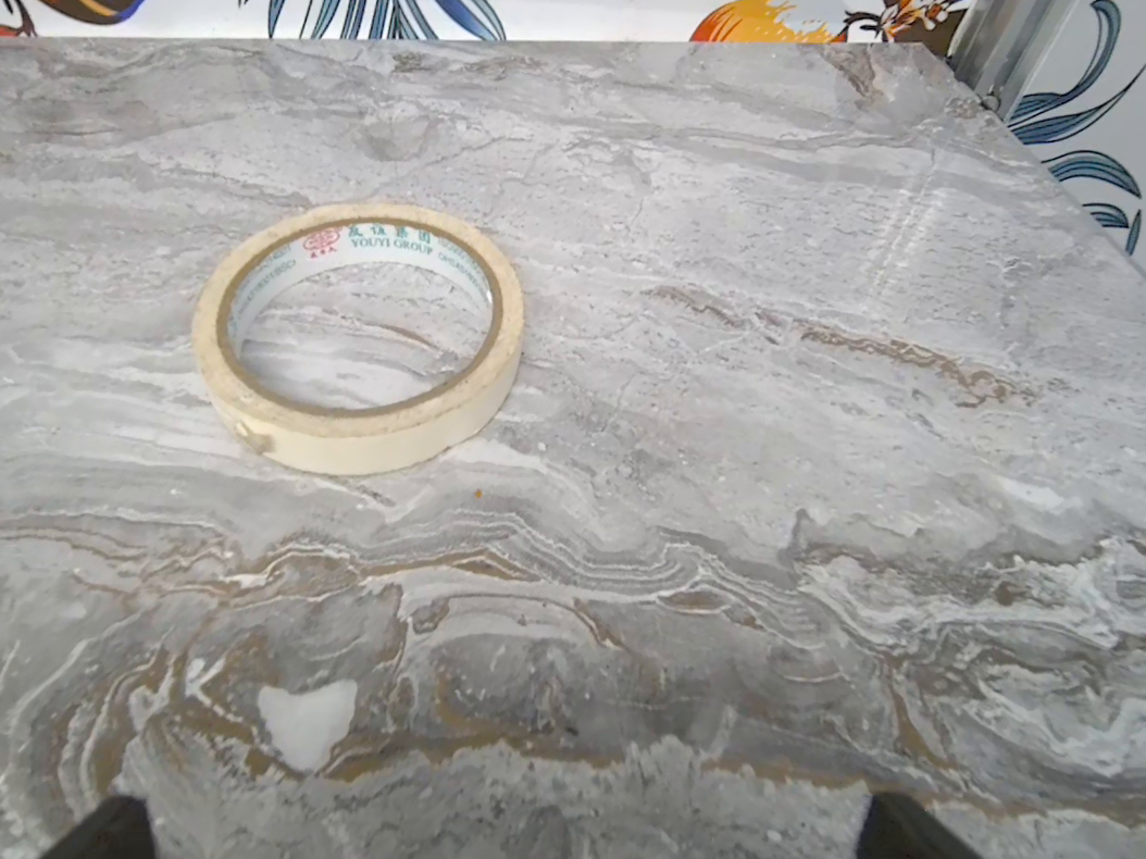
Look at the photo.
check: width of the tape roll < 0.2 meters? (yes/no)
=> Yes.
